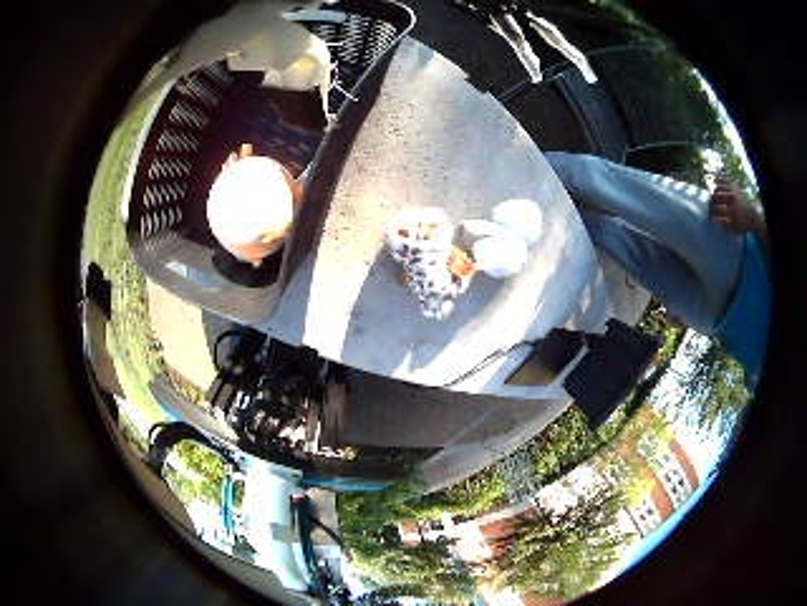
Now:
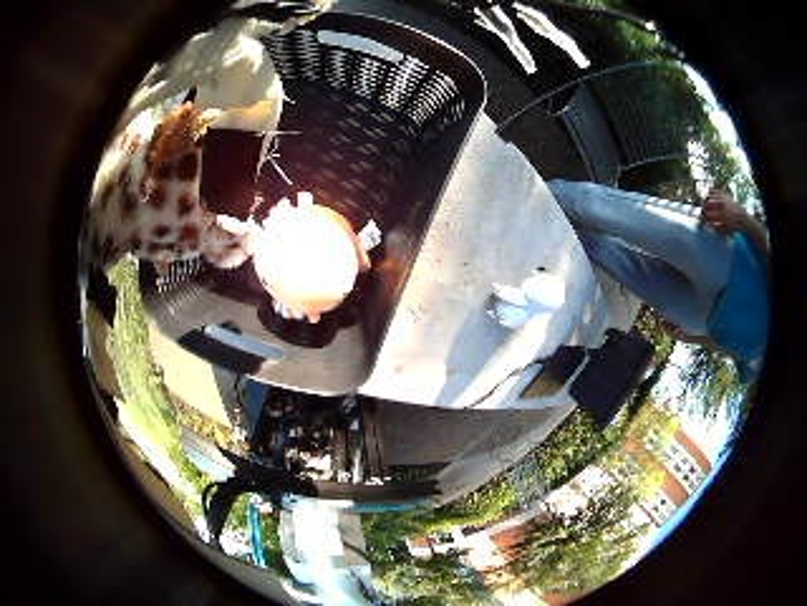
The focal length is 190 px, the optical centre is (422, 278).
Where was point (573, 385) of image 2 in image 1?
[569, 377]
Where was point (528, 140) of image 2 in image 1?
[530, 117]
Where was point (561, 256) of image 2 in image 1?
[552, 219]
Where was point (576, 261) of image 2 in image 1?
[572, 231]
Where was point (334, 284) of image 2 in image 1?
[260, 209]
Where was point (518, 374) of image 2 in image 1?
[503, 355]
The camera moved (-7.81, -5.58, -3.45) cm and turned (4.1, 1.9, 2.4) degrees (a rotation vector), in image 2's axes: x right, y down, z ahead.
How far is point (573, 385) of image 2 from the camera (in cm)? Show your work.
Match in image 1: (569, 377)
Lens distortion: too large to triangulate
Estimated depth: about 75.8 cm
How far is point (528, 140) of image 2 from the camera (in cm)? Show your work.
Match in image 1: (530, 117)
Lens distortion: too large to triangulate
Estimated depth: about 83.1 cm
